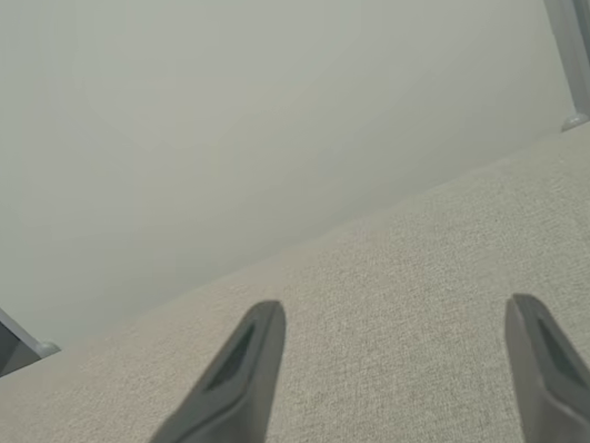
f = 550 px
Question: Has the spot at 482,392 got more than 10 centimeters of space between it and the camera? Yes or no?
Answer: Yes.

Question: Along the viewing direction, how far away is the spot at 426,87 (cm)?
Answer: That's 66 centimeters.

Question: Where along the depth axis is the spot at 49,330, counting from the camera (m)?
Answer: That's 0.92 meters.

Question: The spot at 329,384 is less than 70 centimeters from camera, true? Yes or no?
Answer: Yes.

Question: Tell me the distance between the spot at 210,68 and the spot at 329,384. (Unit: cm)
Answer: The distance is about 49 centimeters.

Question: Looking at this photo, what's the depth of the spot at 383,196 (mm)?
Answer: 747 millimeters.

